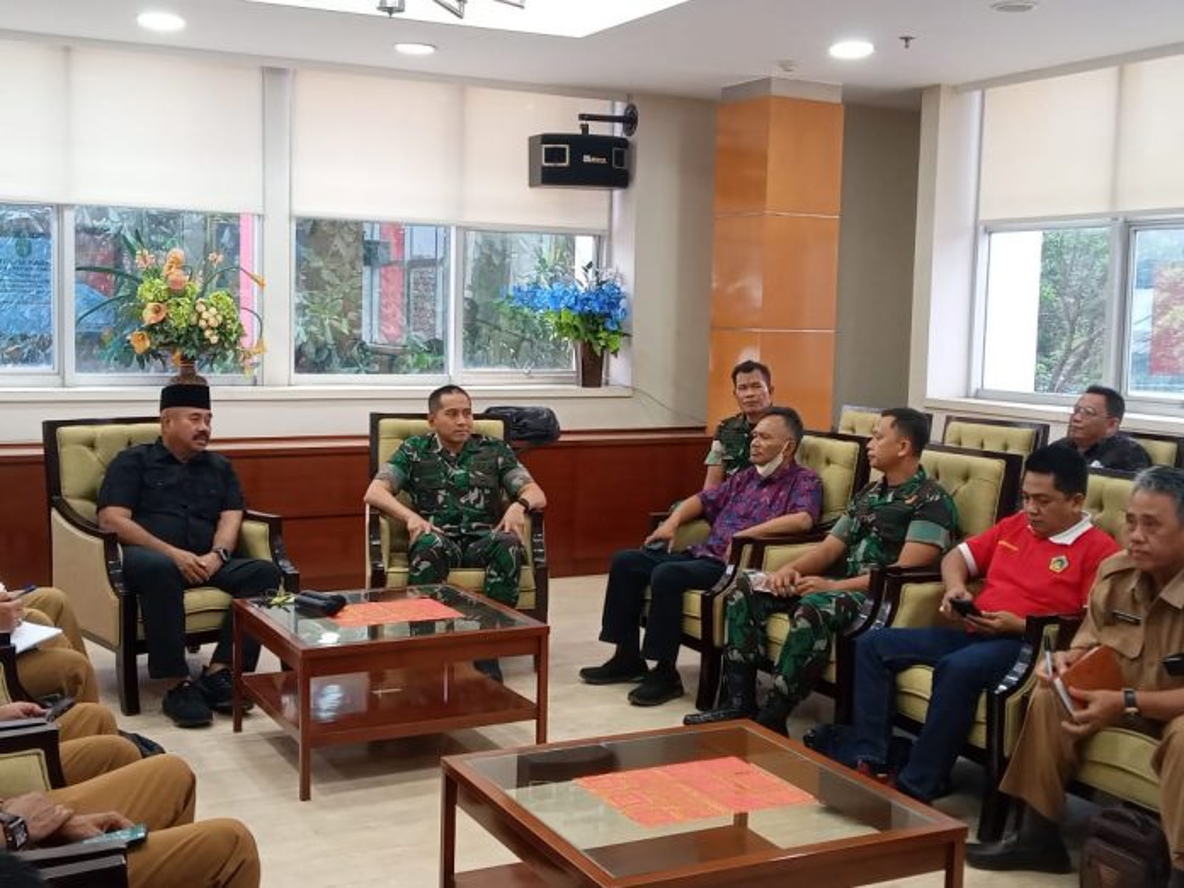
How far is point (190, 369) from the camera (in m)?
6.586
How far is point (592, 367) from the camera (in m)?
7.938
